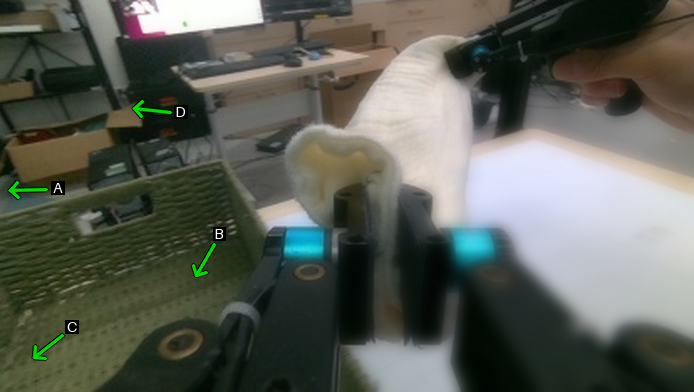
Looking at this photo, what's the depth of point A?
2.23 m
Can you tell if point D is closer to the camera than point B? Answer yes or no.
no
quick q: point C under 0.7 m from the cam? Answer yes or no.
yes
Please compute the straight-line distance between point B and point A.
2.62 m
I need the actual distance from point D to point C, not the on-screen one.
2.56 m
